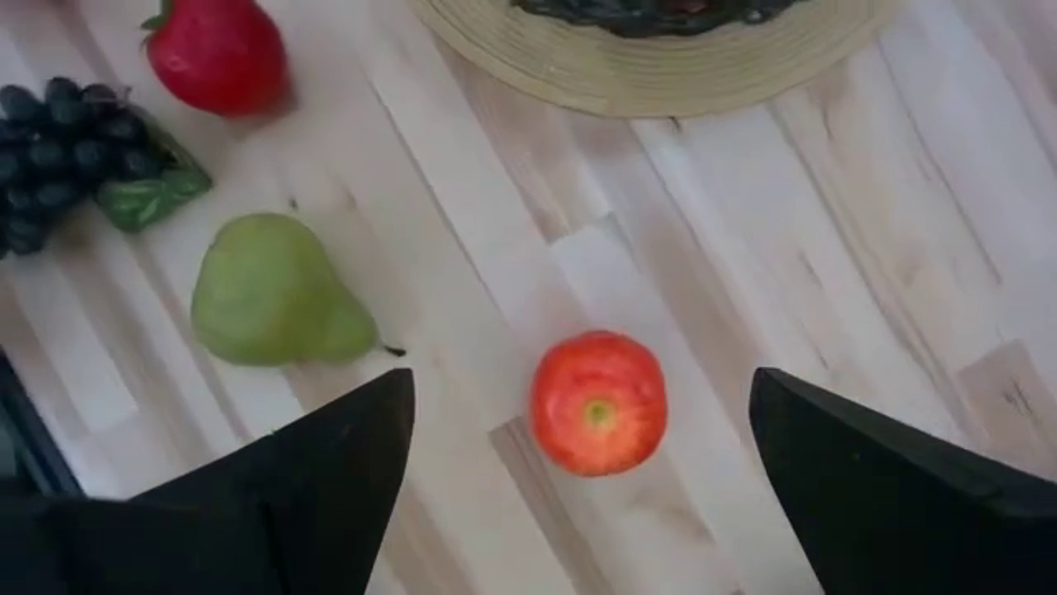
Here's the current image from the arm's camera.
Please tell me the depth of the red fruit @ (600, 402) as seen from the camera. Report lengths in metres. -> ~0.26 m
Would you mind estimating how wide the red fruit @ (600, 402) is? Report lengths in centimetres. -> ~7 cm
